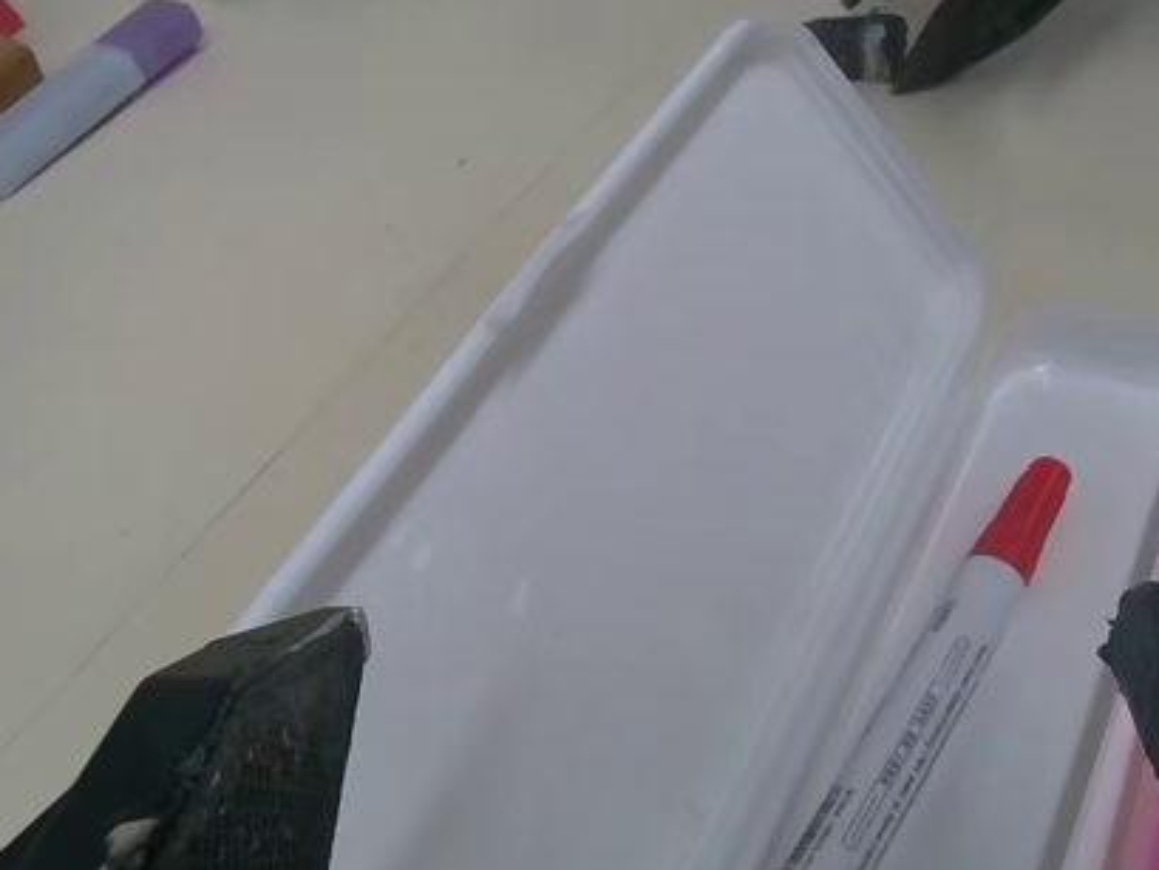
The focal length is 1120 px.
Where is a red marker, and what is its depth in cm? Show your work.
Location: (843, 845)
Edges: (875, 715), (941, 753)
Apparent size = √((941 - 875)² + (753 - 715)²) = 76 px
True size ≈ 1.4 cm
Distance = focal length · true size / apparent size = 1120 · 1.4 / 76 = 20.6 cm
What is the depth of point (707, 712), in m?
0.203
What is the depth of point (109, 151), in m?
0.412
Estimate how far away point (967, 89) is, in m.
0.341
